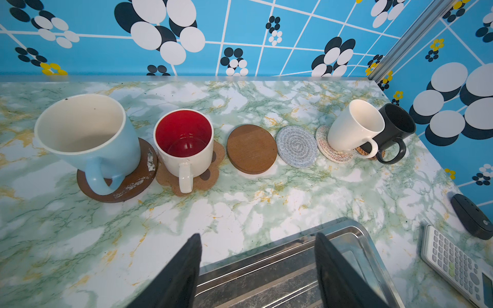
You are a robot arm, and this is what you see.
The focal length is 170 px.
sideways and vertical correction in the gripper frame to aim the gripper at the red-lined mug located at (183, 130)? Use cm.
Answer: 12.9 centimeters to the left / 3.2 centimeters down
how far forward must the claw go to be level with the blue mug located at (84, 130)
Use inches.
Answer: around 6.4 inches
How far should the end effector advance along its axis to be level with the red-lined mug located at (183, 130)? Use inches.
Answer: around 9.1 inches
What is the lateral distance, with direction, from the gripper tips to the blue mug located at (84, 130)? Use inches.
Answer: 9.5 inches to the left
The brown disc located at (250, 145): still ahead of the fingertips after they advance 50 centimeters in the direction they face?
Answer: no
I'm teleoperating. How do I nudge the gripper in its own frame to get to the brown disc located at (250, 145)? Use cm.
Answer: 0.8 centimeters to the left / 8.2 centimeters down / 26.9 centimeters forward
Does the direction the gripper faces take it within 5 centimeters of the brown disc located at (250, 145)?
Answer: no
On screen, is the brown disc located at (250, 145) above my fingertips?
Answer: yes
